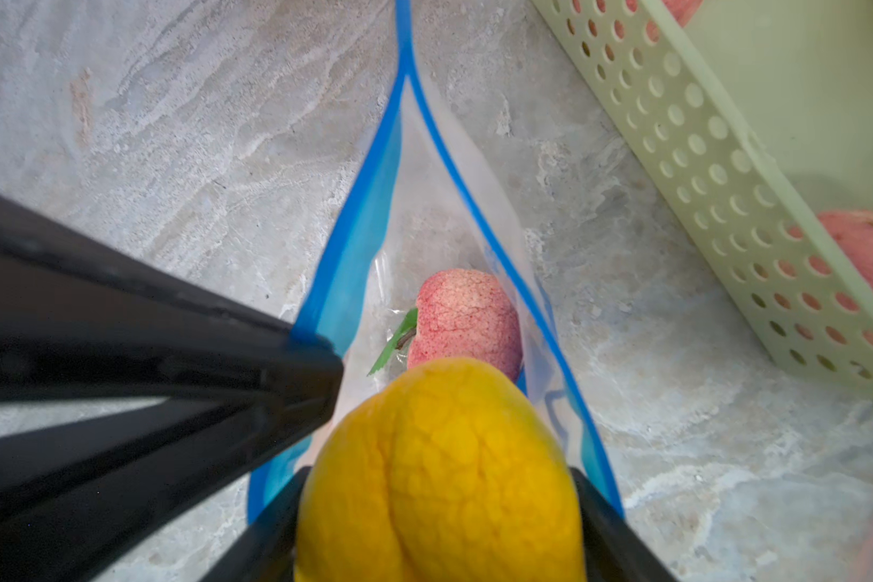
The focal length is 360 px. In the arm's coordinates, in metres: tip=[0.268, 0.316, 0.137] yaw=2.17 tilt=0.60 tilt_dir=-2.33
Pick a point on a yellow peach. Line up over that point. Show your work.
Yellow peach: at (440, 478)
Going straight down, the gripper lands at: (444, 488)
Offset right in the image ~ 0.003 m
Offset up in the image ~ 0.014 m
Image right, in the arm's axes = (cos(yaw), sin(yaw)) = (cos(2.17), sin(2.17)) = (-0.564, 0.826)
Image up, in the arm's axes = (-sin(yaw), cos(yaw)) = (-0.826, -0.564)
Move = offset right * image right + offset up * image up = 0.003 * (-0.564, 0.826) + 0.014 * (-0.826, -0.564) = (-0.013, -0.005) m
Target = tip + move = (0.268, 0.316) + (-0.013, -0.005) = (0.255, 0.311) m
Length of the move = sqrt((-0.013)**2 + (-0.005)**2) = 0.014 m
Lined up before moving (within 0.02 m)? 0.014 < 0.02, so yes
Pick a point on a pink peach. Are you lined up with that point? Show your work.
Pink peach: at (468, 317)
Going straight down, the gripper lands at: (444, 488)
Offset right in the image ~ 0.001 m
Offset up in the image ~ 0.044 m
Image right, in the arm's axes = (cos(yaw), sin(yaw)) = (cos(2.17), sin(2.17)) = (-0.564, 0.826)
Image up, in the arm's axes = (-sin(yaw), cos(yaw)) = (-0.826, -0.564)
Move = offset right * image right + offset up * image up = 0.001 * (-0.564, 0.826) + 0.044 * (-0.826, -0.564) = (-0.037, -0.024) m
Target = tip + move = (0.268, 0.316) + (-0.037, -0.024) = (0.231, 0.292) m
Length of the move = sqrt((-0.037)**2 + (-0.024)**2) = 0.044 m
Lined up (within 0.02 m)? 0.044 >= 0.02, so no
